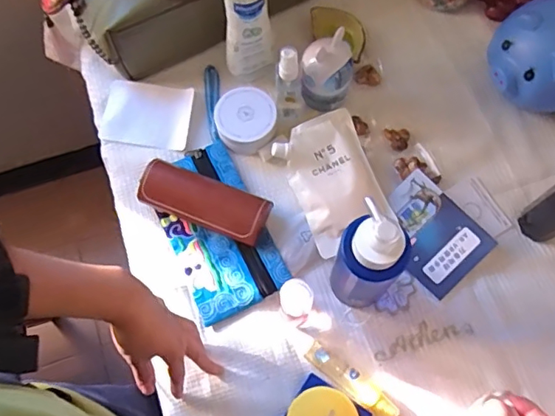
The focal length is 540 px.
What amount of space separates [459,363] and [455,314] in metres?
0.055

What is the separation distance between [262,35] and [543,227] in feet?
1.314

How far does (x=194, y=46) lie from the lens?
722mm

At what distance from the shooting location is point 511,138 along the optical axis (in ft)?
2.284

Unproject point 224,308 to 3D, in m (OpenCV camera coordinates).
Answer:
(-0.061, 0.117, 0.621)

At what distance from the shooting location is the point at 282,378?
1.978ft

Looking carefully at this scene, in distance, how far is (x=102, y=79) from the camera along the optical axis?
0.731 metres

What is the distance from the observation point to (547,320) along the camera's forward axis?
621 millimetres

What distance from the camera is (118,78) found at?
0.720 metres

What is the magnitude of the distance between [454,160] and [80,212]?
1195 millimetres

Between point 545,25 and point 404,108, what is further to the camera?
point 404,108

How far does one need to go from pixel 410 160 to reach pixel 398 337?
0.712 ft

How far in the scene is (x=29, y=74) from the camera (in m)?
1.155

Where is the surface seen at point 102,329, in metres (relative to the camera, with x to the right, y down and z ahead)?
(-0.430, 0.298, 1.314)

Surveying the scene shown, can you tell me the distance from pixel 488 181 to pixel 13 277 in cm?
54.7

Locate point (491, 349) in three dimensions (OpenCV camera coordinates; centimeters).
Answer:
(24.7, 16.3, 61.7)

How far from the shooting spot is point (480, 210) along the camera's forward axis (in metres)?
0.664

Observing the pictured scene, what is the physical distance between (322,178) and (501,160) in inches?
9.30

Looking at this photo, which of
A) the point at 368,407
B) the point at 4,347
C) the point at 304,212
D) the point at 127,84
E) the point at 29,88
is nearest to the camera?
the point at 4,347

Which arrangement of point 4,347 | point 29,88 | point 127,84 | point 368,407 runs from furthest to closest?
point 29,88, point 127,84, point 368,407, point 4,347

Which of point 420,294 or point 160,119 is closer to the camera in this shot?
point 420,294

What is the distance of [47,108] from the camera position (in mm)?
1262

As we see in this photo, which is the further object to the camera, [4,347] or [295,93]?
[295,93]
